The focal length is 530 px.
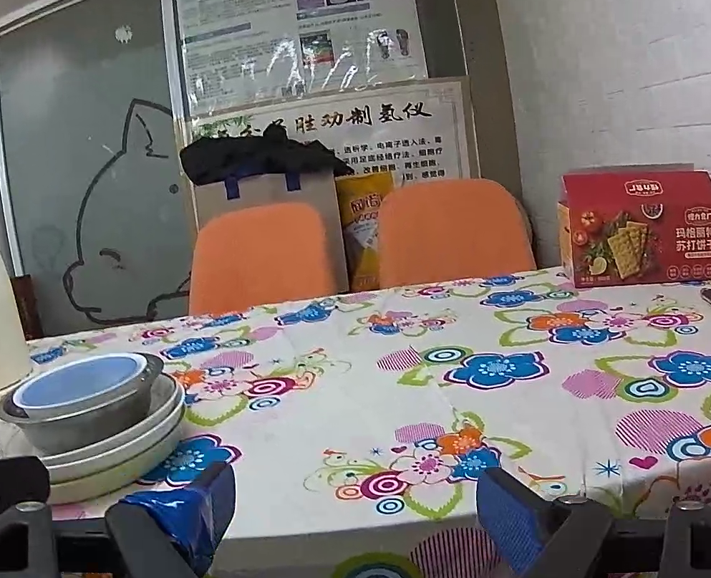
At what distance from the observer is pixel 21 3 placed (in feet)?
5.126

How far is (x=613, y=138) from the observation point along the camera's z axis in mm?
976

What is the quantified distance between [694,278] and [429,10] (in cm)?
132.5

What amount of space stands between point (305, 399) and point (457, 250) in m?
0.869

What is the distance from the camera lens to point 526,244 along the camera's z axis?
1.247 m

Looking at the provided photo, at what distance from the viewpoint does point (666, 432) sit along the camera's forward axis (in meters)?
0.303

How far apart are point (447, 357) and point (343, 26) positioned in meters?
1.451

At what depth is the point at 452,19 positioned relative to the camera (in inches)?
62.62

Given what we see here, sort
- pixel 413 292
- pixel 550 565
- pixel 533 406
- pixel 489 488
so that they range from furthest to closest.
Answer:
pixel 413 292 > pixel 533 406 > pixel 489 488 > pixel 550 565

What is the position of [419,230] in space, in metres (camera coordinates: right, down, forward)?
(0.151, -0.141, 1.269)

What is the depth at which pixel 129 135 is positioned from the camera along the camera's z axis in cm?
173.6

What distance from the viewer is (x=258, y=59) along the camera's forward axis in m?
1.646

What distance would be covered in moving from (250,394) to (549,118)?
1.186 meters

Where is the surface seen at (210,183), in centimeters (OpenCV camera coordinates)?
(-43.1, -32.0, 154.4)

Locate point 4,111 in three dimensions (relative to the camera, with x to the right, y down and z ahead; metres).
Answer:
(-1.387, -0.744, 1.715)

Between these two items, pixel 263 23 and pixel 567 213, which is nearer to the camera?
pixel 567 213

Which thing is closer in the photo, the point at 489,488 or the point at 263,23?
the point at 489,488

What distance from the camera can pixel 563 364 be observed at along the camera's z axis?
447mm

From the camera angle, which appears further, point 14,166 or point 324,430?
point 14,166

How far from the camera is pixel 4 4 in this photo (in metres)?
1.518

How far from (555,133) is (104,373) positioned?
124.2 cm

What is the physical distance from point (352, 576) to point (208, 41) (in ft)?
5.788

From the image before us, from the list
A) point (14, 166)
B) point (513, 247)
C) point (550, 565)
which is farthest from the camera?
point (14, 166)
